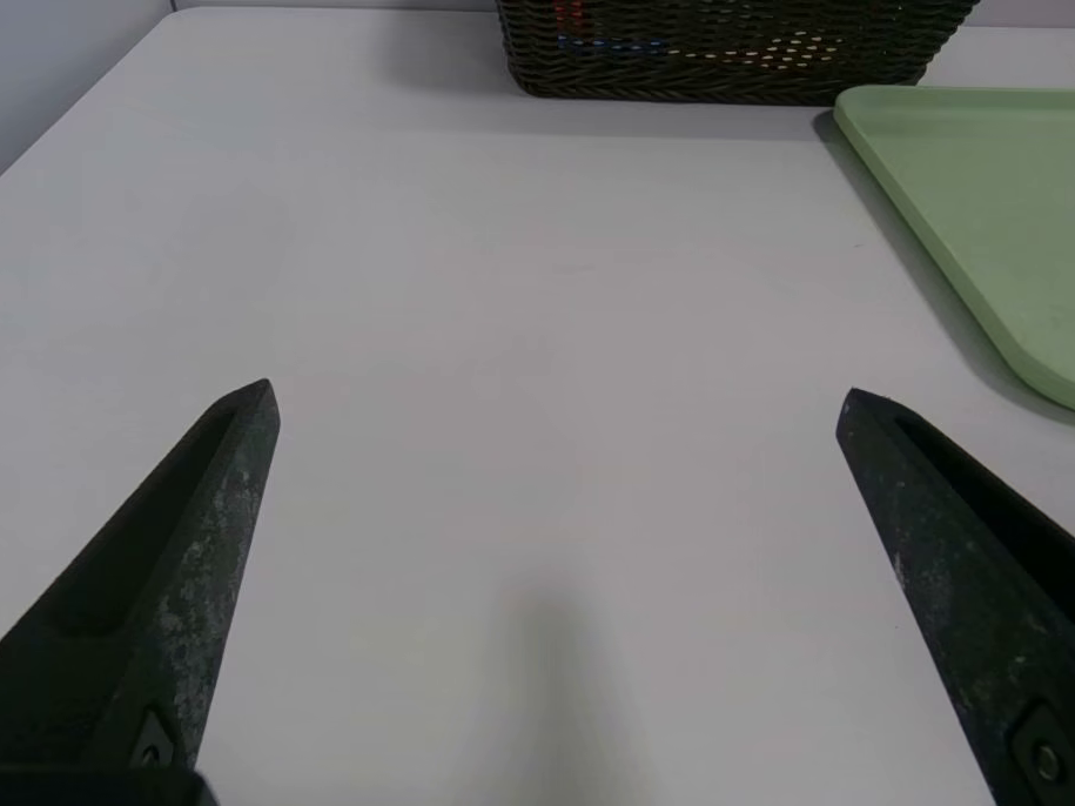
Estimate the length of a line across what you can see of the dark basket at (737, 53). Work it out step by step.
Real span ≈ 23.7 cm
Edges: (505, 53), (936, 53)
Span in the image = 936 - 505 = 431 px
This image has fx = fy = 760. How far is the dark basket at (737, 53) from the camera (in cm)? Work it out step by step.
Depth = focal length · real span / span in the image = 760 · 23.7 / 431 = 41.8 cm
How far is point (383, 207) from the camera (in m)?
0.345
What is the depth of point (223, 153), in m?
0.384
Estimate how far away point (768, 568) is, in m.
0.209
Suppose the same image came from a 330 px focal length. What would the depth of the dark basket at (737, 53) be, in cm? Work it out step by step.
Depth = focal length · real span / span in the image = 330 · 23.7 / 431 = 18.1 cm
